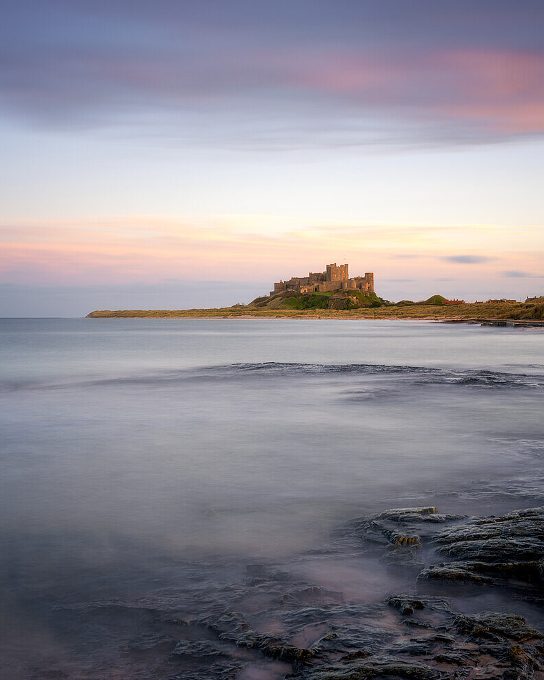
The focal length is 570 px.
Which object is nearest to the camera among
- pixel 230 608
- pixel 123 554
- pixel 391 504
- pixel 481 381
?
pixel 230 608

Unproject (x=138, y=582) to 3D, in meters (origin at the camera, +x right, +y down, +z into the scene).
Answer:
(-1.07, 1.95, 4.52)

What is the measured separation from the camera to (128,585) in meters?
4.45

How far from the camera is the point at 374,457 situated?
8.67 metres

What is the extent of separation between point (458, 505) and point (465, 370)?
58.5 ft

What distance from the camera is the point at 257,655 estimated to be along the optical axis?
11.0 feet

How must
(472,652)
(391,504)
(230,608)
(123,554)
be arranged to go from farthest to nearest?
(391,504), (123,554), (230,608), (472,652)

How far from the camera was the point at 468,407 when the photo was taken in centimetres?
1336

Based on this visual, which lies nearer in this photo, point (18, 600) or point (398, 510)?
point (18, 600)

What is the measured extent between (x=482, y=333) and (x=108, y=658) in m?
55.3

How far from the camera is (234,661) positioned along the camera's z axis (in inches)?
130

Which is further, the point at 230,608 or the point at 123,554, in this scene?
the point at 123,554

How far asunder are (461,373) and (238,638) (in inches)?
768

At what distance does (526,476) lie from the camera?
7189 mm

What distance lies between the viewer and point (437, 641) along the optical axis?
336 centimetres

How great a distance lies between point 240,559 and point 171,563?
0.60 meters

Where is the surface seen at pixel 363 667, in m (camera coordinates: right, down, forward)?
(0.50, 1.81, 3.09)

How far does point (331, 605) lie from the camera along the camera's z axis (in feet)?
12.9

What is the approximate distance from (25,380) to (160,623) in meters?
20.6

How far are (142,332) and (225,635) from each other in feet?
255

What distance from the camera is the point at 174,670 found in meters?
3.27

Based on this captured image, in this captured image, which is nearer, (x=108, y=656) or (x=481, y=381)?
(x=108, y=656)

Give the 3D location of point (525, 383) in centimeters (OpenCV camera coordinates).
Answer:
(794, 136, 1768)
